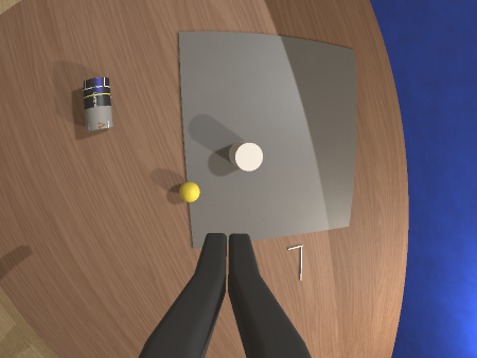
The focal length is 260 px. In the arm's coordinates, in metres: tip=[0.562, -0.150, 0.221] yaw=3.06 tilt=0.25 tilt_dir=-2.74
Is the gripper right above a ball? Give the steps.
Ball: at (189, 192)
Where the gripper would land: (187, 165)
Error right in the image ≈ -0.002 m
Error up in the image ≈ -0.030 m
Image right, in the arm's axes = (cos(yaw), sin(yaw)) = (cos(3.06), sin(3.06)) = (-0.997, 0.082)
Image up, in the arm's axes = (-sin(yaw), cos(yaw)) = (-0.082, -0.997)
Move = error right · image right + error up · image up = -0.002 · (-0.997, 0.082) + (-0.030) · (-0.082, -0.997) = (0.004, 0.030) m
New position = tip + move = (0.562, -0.150) + (0.004, 0.030) = (0.566, -0.120) m
Length of the move = √(0.004² + 0.030²) = 0.030 m
Lined up (within 0.02 m)? 0.030 ≥ 0.02, so no
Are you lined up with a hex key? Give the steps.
Hex key: at (300, 257)
Where the gripper would land: (187, 165)
Error right in the image ≈ 0.175 m
Error up in the image ≈ -0.153 m
Image right, in the arm's axes = (cos(yaw), sin(yaw)) = (cos(3.06), sin(3.06)) = (-0.997, 0.082)
Image up, in the arm's axes = (-sin(yaw), cos(yaw)) = (-0.082, -0.997)
Move = error right · image right + error up · image up = 0.175 · (-0.997, 0.082) + (-0.153) · (-0.082, -0.997) = (-0.162, 0.167) m
New position = tip + move = (0.562, -0.150) + (-0.162, 0.167) = (0.400, 0.017) m
Length of the move = √((-0.162)² + 0.167²) = 0.233 m
Lined up (within 0.02 m)? 0.233 ≥ 0.02, so no
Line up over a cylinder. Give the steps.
Cylinder: at (246, 156)
Where the gripper would land: (187, 165)
Error right in the image ≈ 0.066 m
Error up in the image ≈ 0.013 m
Image right, in the arm's axes = (cos(yaw), sin(yaw)) = (cos(3.06), sin(3.06)) = (-0.997, 0.082)
Image up, in the arm's axes = (-sin(yaw), cos(yaw)) = (-0.082, -0.997)
Move = error right · image right + error up · image up = 0.066 · (-0.997, 0.082) + 0.013 · (-0.082, -0.997) = (-0.067, -0.008) m
New position = tip + move = (0.562, -0.150) + (-0.067, -0.008) = (0.495, -0.158) m
Length of the move = √((-0.067)² + (-0.008)²) = 0.067 m
Lined up already (within 0.02 m)? 0.067 ≥ 0.02, so no
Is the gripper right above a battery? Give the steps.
Battery: at (98, 104)
Where the gripper would land: (187, 165)
Error right in the image ≈ -0.104 m
Error up in the image ≈ 0.081 m
Image right, in the arm's axes = (cos(yaw), sin(yaw)) = (cos(3.06), sin(3.06)) = (-0.997, 0.082)
Image up, in the arm's axes = (-sin(yaw), cos(yaw)) = (-0.082, -0.997)
Move = error right · image right + error up · image up = -0.104 · (-0.997, 0.082) + 0.081 · (-0.082, -0.997) = (0.097, -0.089) m
New position = tip + move = (0.562, -0.150) + (0.097, -0.089) = (0.659, -0.239) m
Length of the move = √(0.097² + (-0.089)²) = 0.132 m
Lined up (within 0.02 m)? 0.132 ≥ 0.02, so no
